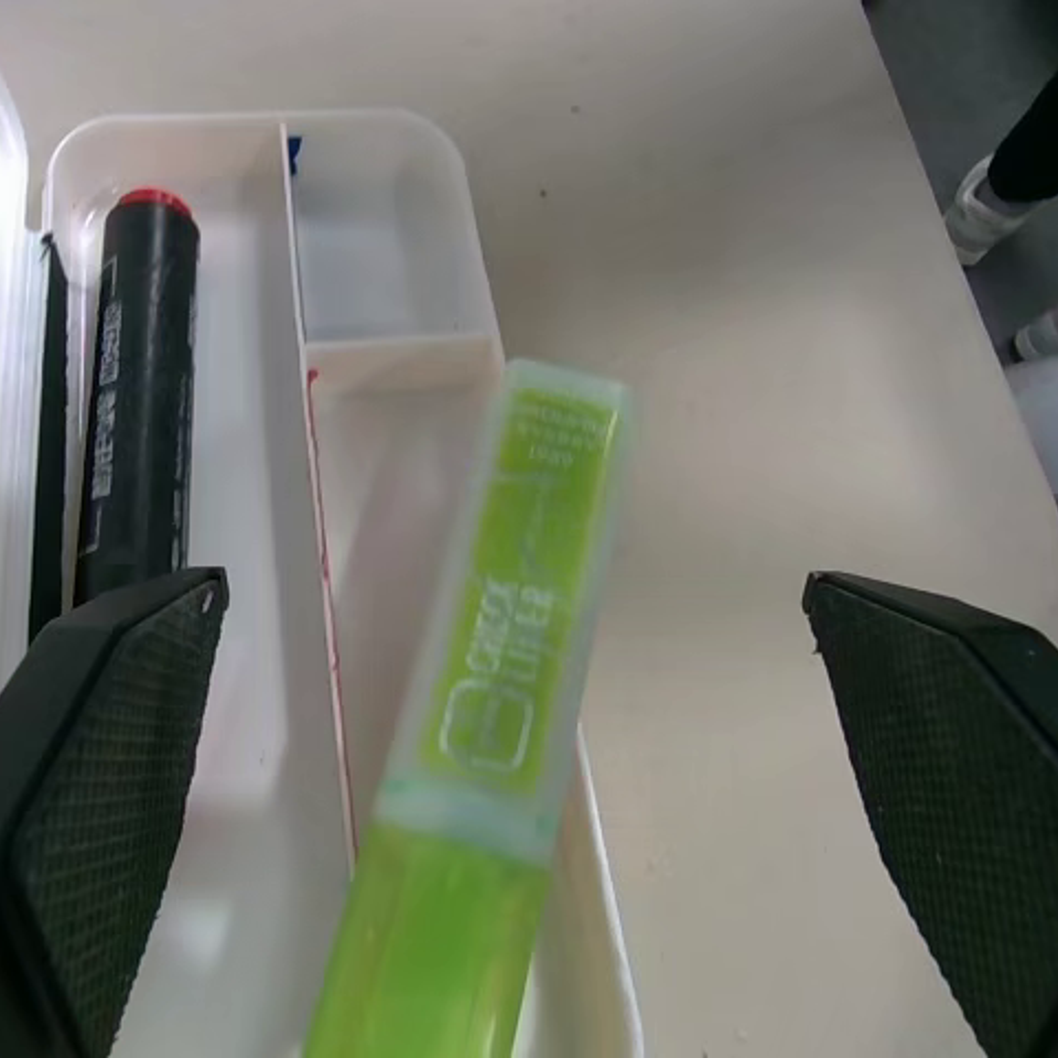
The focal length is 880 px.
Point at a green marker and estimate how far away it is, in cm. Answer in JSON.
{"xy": [428, 970], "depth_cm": 10.4}
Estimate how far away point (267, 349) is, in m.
0.171
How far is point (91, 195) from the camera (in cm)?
17.4
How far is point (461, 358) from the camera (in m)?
0.166
